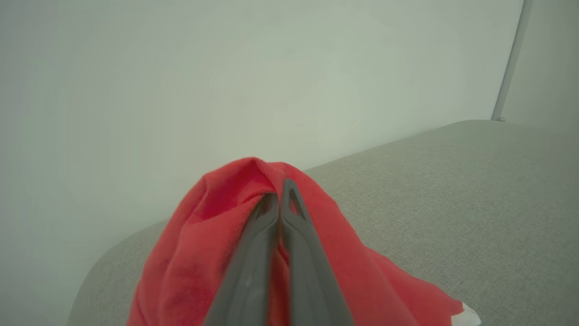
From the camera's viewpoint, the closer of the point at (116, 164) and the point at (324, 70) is the point at (116, 164).
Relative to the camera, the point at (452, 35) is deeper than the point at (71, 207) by 180 mm.
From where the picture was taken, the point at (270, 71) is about 360 mm away.
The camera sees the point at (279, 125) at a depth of 409 mm.
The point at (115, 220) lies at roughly 352 mm from the camera.
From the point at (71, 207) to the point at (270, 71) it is 366 mm.
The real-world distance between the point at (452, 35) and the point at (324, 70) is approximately 362 mm.
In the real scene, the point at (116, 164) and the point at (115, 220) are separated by 97 mm, point to point.
